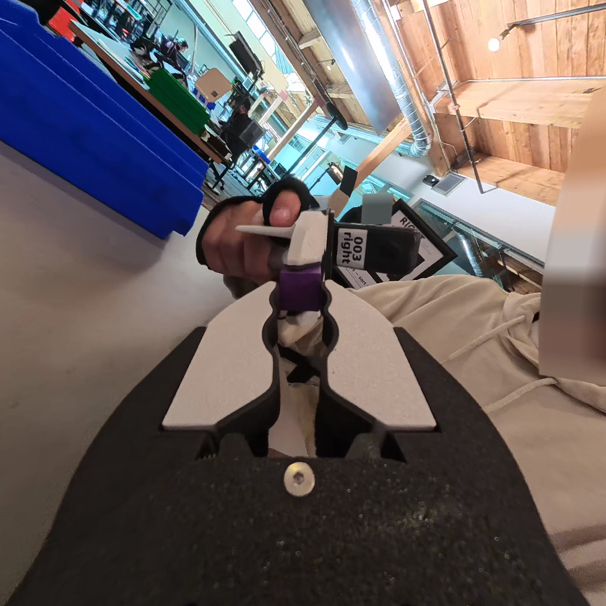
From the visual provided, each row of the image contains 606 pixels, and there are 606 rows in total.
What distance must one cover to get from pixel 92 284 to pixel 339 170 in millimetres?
3050

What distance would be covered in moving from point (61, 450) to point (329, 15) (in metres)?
4.669

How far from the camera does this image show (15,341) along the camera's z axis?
17.1 cm

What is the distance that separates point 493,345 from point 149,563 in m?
0.467

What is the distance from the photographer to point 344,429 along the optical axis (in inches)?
2.80

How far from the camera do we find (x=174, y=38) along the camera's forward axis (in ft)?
13.129

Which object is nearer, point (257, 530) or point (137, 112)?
point (257, 530)

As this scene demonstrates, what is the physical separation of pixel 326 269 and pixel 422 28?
465.2 cm

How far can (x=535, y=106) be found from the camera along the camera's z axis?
257.5cm

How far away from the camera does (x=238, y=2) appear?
4.872 metres

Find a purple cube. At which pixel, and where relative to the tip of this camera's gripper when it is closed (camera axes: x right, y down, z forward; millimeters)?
[298,293], offset (-1, 5, -16)

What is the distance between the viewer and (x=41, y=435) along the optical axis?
14.9 centimetres

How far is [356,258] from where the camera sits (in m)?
0.258

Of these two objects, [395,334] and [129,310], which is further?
[129,310]

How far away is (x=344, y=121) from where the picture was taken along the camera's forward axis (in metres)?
3.334

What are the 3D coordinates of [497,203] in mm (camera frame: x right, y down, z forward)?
(2805, -1433, 3672)

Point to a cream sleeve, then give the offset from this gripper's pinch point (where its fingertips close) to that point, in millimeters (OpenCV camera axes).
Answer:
(426, 328), offset (217, 53, 301)

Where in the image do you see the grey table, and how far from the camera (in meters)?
(65, 295), 0.219 meters

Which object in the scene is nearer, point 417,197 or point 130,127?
point 130,127

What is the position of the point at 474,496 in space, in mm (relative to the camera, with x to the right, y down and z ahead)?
(34, 38, 50)

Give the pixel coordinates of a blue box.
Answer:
[98,141]
